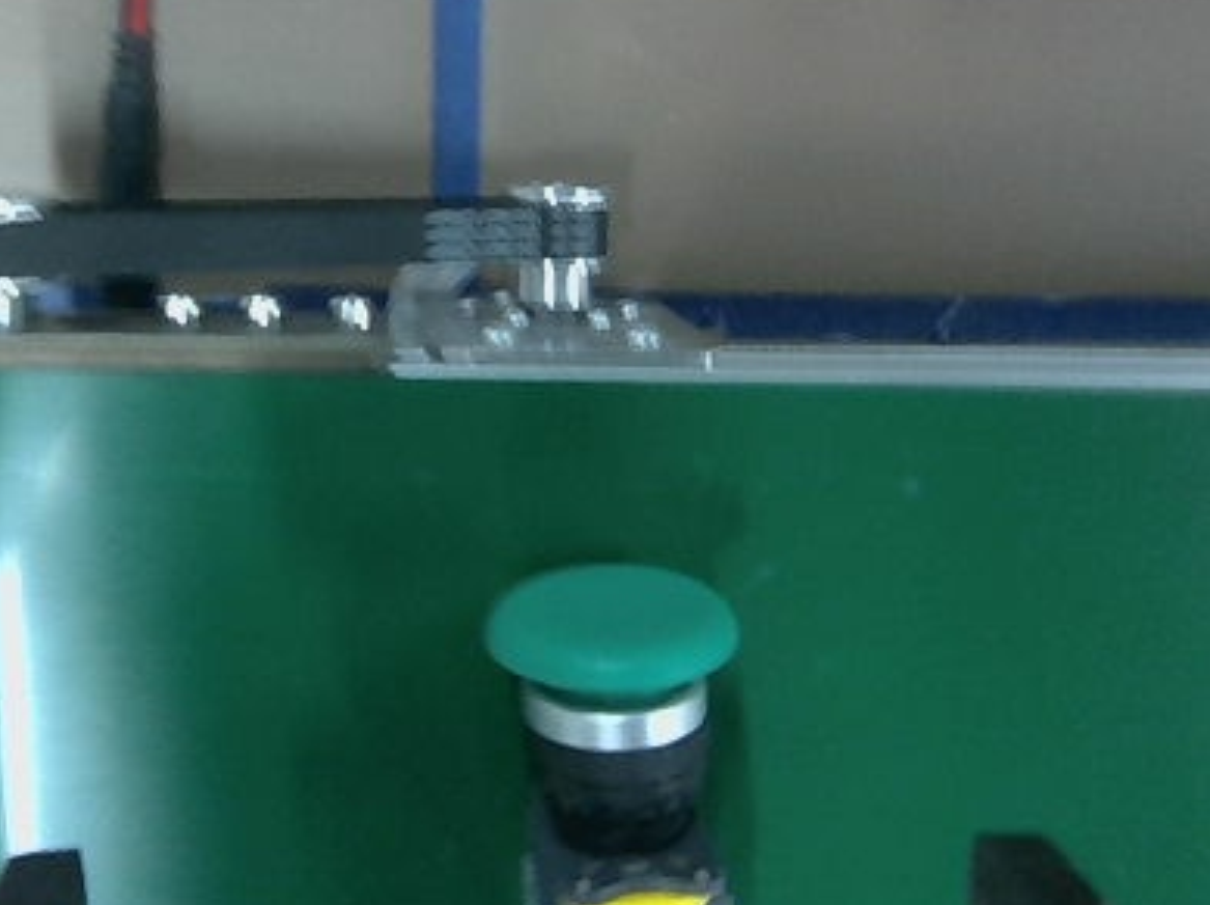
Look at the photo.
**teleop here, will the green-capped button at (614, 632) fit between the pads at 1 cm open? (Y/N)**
N

